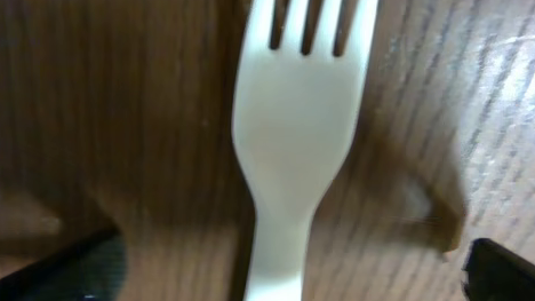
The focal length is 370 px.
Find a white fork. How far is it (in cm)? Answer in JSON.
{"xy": [297, 89], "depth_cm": 8.0}
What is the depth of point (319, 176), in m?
0.09
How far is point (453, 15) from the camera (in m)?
0.07
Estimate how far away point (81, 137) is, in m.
0.08
